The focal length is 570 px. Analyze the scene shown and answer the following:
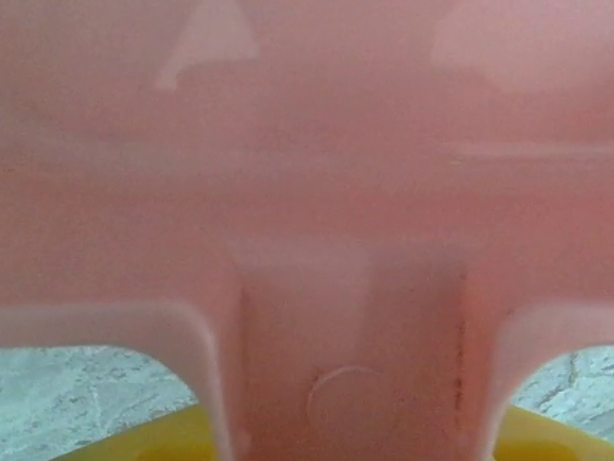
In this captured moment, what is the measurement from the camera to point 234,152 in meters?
0.075

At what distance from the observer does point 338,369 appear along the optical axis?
55 mm

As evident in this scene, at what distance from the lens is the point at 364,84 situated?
7.3 cm

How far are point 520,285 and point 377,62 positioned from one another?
3.7 cm

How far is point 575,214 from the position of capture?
5.9 centimetres

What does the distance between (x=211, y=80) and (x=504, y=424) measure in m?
0.059

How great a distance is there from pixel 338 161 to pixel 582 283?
3.4cm

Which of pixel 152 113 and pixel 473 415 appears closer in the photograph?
pixel 473 415

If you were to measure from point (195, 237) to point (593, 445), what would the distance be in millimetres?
53

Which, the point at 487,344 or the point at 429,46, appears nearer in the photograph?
the point at 487,344

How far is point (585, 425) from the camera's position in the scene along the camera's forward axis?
17.2cm

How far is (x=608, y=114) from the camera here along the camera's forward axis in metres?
0.071

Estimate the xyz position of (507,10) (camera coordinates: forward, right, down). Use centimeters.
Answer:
(6.9, 2.5, -2.8)

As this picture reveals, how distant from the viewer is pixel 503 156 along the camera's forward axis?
0.072 m

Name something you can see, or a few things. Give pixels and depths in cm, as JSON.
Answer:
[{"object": "dustpan", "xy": [338, 74], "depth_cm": 7.2}]

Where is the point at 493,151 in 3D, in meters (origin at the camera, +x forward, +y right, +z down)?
(0.073, 0.025, -0.010)

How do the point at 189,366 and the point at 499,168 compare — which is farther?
the point at 499,168

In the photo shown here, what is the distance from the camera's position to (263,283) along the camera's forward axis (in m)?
0.053
